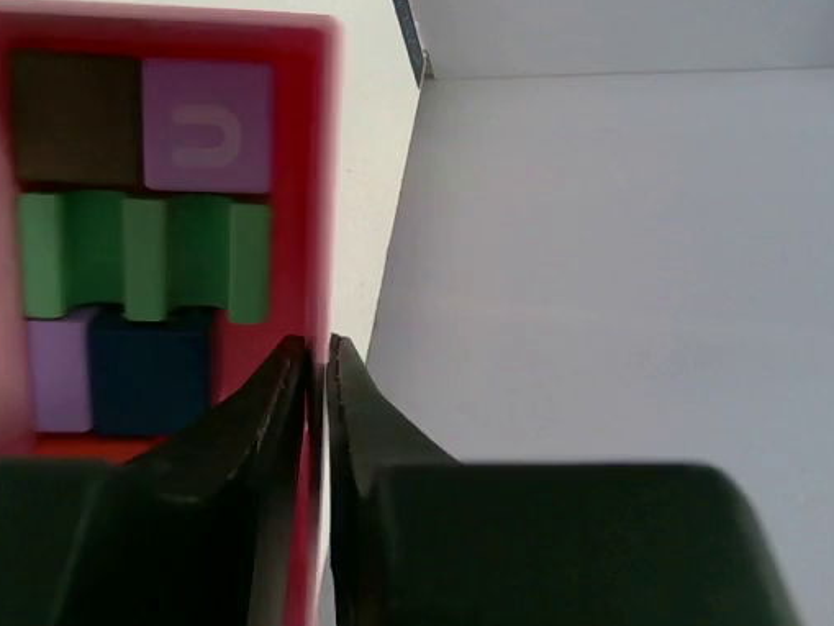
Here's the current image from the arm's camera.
1. If the photo were read like a map with north at the top, which of the purple cube at column 210, row 127 or the ridged green brick at column 145, row 256 would be further north?
The purple cube
2. Where should a highlight box go to cover the lilac block at column 58, row 371, left or right?
Left
